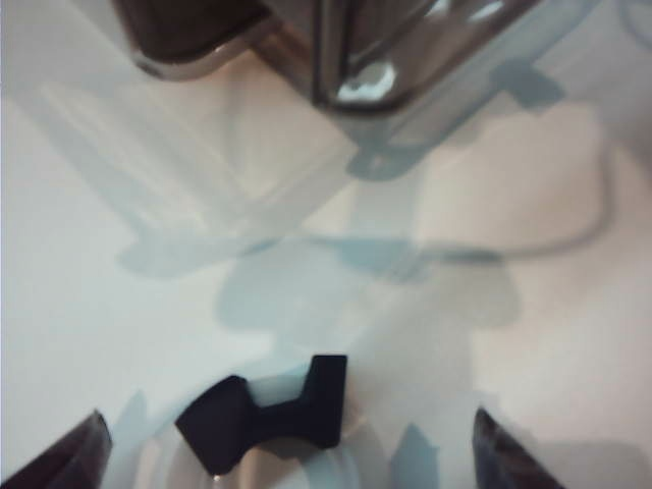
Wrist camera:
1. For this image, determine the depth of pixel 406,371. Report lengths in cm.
13 centimetres
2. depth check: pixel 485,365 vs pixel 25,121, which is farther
pixel 25,121
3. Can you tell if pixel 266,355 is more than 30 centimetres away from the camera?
no
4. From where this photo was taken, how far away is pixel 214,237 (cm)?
14 centimetres
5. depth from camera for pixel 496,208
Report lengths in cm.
15 centimetres
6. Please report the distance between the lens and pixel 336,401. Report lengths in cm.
11 centimetres
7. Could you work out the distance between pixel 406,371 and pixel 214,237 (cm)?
7 centimetres
